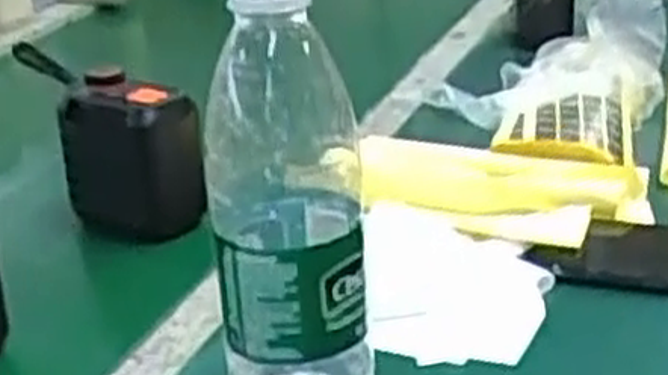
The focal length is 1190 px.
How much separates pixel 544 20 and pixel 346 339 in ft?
2.283

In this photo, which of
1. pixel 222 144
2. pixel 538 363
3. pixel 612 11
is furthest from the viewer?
pixel 612 11

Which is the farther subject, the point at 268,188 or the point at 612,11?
the point at 612,11

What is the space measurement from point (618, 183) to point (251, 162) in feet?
1.070

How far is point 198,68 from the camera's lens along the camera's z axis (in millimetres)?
1437

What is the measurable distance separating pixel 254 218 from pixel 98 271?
28.3 cm

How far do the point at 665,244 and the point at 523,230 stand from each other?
0.086m

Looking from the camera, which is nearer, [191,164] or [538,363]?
[538,363]

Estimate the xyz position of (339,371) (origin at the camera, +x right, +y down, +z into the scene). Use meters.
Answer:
(0.003, 0.082, 0.531)

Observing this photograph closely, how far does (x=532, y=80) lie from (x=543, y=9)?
24.8cm

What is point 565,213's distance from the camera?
71.4 cm

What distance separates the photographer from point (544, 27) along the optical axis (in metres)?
1.135

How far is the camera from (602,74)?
0.884m

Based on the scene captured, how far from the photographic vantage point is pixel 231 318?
1.670 feet

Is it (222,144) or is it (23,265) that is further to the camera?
(23,265)

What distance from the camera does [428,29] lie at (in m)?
2.142

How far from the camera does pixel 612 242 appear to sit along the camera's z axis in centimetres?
70.2

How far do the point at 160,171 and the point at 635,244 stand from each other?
31.9 centimetres

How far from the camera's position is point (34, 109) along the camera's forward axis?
3.594ft

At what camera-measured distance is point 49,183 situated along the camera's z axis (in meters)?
0.850

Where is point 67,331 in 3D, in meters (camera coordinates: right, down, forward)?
(-0.184, 0.101, 0.844)

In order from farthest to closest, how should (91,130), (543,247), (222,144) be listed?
(91,130), (543,247), (222,144)

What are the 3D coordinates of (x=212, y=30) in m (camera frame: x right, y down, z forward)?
(-0.143, -0.186, 1.442)
